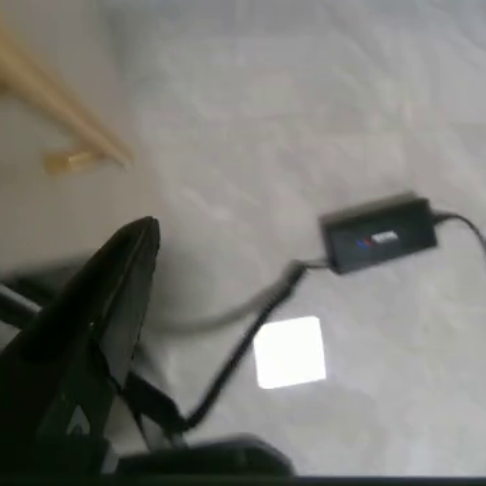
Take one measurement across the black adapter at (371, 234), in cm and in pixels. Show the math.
Physical size ~ 21.5 cm
Edges: (325, 247), (432, 217)
Apparent size = sqrt((432 - 325)**2 + (247 - 217)**2) = 111 px
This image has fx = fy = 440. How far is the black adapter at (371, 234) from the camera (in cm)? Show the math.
Distance from the camera = focal length * physical size / apparent size = 440 * 21.5 / 111 = 85.2 cm
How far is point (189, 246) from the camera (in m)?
0.817
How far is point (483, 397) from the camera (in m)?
0.943
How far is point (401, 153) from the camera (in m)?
0.894
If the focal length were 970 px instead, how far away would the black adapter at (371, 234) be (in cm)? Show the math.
Distance from the camera = focal length * physical size / apparent size = 970 * 21.5 / 111 = 187.9 cm
